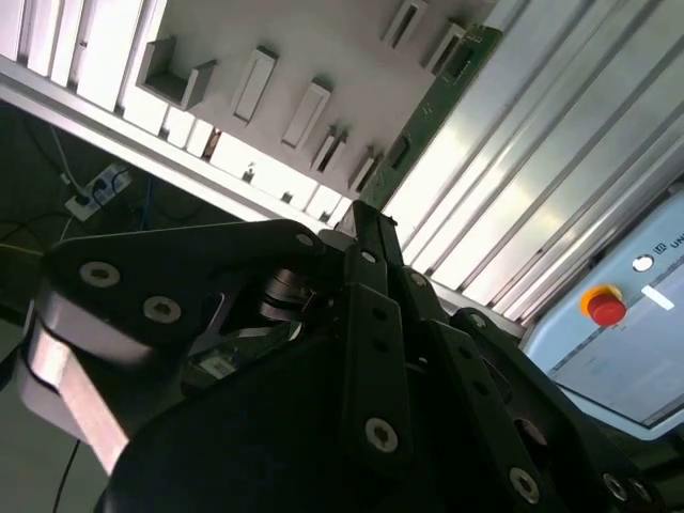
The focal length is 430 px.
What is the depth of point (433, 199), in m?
0.386
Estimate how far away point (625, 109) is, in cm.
33.8
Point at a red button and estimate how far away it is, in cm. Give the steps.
Location: (606, 309)
Edge pixels: (594, 297), (618, 321)
Size in pixels = sqrt((618 - 594)**2 + (321 - 297)**2) = 34 px
Real size ~ 2.9 cm
Depth = focal length * real size / size in pixels = 430 * 2.9 / 34 = 36.7 cm
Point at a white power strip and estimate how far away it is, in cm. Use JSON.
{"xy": [118, 179], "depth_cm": 127.3}
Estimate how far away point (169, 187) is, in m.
1.294
